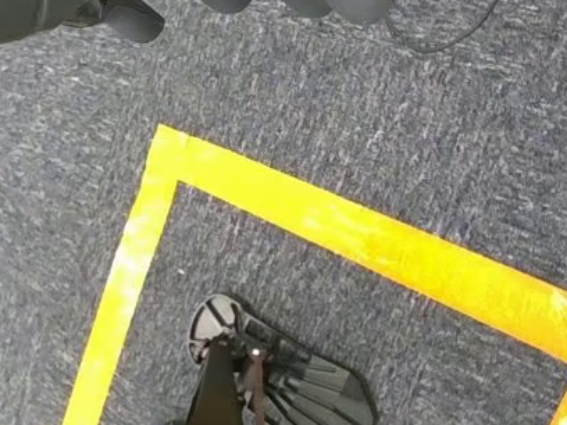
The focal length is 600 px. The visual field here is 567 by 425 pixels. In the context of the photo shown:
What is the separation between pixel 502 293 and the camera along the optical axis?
0.569 m

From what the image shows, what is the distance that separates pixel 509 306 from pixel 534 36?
245mm

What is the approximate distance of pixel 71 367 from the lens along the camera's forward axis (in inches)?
31.95

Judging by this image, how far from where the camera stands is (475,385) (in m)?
0.579

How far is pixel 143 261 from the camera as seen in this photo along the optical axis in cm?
75.3

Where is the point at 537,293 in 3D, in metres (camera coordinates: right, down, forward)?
(0.223, 0.071, 0.556)

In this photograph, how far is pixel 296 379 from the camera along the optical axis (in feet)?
2.068

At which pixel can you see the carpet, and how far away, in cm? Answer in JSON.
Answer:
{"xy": [503, 99], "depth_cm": 56.5}

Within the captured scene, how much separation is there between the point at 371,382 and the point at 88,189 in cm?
44.1

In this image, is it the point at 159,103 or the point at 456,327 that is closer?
the point at 456,327

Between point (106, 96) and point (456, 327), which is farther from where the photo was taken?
point (106, 96)

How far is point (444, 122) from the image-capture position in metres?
0.589

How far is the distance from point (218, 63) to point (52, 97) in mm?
284

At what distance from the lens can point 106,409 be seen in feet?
2.580

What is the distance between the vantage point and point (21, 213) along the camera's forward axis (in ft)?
2.808

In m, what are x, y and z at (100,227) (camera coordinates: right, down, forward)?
(-0.244, 0.019, 0.785)

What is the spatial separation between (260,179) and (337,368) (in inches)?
8.51
